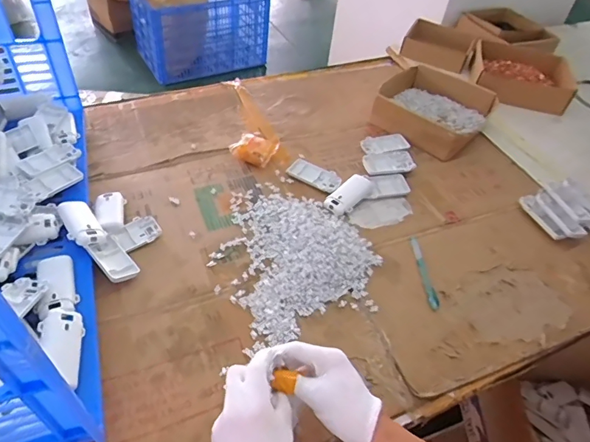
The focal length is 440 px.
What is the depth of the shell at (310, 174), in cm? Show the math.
Edge pixels: (290, 164), (339, 186)
True size ≈ 9.8 cm
Size in the image = sqrt((339 - 290)^2 + (186 - 164)^2) = 54 px
Depth = focal length * true size / size in the image = 440 * 9.8 / 54 = 79.9 cm
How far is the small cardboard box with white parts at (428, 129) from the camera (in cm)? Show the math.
Edge pixels: (383, 83), (478, 133)
True size ≈ 22.7 cm
Size in the image = sqrt((478 - 383)^2 + (133 - 83)^2) = 107 px
Depth = focal length * true size / size in the image = 440 * 22.7 / 107 = 93.3 cm
